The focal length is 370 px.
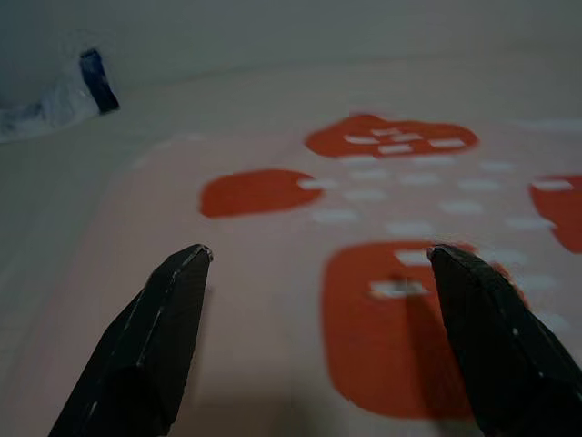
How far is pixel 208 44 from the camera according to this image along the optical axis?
0.805 meters

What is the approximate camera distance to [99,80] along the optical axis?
76.2 centimetres

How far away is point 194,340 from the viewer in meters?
0.092

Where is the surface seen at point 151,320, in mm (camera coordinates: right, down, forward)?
(-28, 20, 73)

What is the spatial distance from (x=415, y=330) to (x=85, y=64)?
884 millimetres

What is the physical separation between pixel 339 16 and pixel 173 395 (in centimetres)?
86.5

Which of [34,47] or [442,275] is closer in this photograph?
[442,275]

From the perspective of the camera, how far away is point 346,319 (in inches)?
4.74

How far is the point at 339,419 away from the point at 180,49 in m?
0.855

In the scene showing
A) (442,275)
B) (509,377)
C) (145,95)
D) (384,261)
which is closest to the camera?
(509,377)

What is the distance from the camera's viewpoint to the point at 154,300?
0.077 m

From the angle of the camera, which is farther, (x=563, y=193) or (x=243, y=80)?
(x=243, y=80)

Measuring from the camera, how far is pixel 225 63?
0.822m

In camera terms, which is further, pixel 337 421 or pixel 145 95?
pixel 145 95

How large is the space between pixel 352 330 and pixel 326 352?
0.011 meters

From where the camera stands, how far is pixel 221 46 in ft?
2.652

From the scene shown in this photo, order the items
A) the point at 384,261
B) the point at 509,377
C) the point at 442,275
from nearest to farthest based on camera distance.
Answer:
the point at 509,377 → the point at 442,275 → the point at 384,261

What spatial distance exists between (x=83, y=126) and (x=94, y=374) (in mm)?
786

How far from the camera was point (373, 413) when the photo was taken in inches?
3.93

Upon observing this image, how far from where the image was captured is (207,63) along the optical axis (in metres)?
0.819

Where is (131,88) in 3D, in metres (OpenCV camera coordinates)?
(-0.360, -0.286, 0.817)

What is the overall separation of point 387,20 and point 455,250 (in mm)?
835

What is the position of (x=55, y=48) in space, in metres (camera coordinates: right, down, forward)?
(-0.508, -0.361, 0.789)
